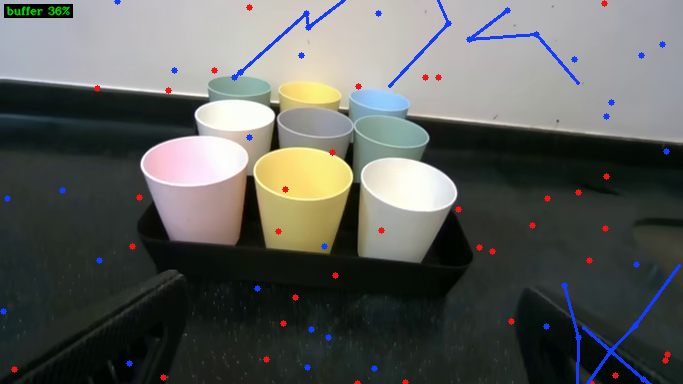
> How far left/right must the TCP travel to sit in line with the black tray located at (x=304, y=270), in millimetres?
31 millimeters left
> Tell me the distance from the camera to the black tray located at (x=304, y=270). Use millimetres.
approximately 263 millimeters
